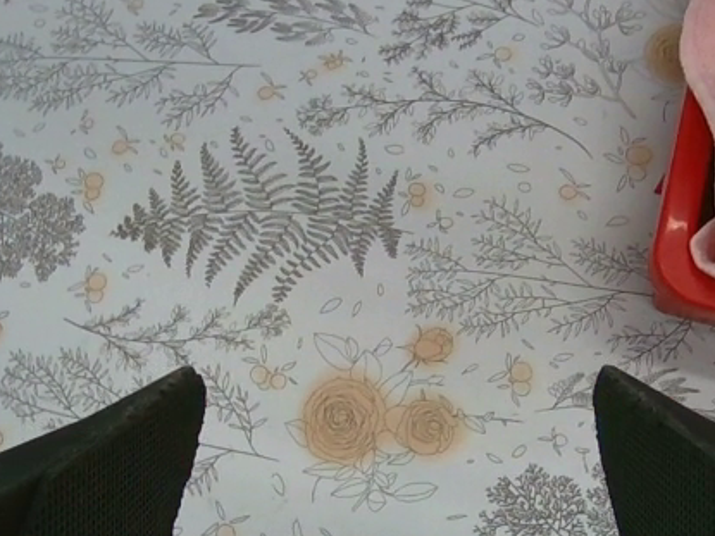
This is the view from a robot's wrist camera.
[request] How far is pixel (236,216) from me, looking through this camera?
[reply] 0.37 m.
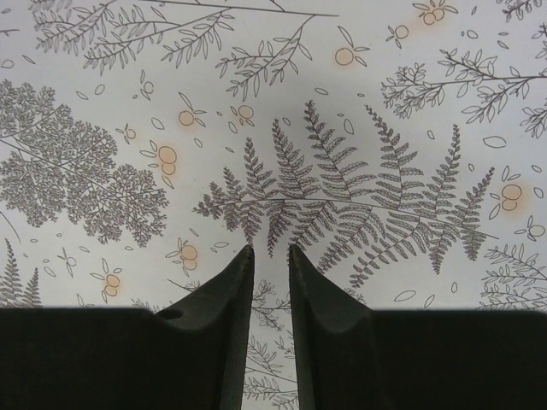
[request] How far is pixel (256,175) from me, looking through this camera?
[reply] 0.19 m.
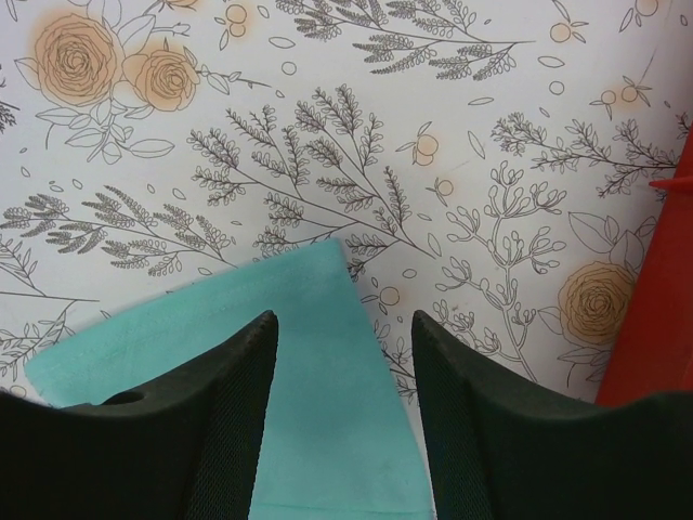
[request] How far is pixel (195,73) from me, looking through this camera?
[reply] 0.19 m.
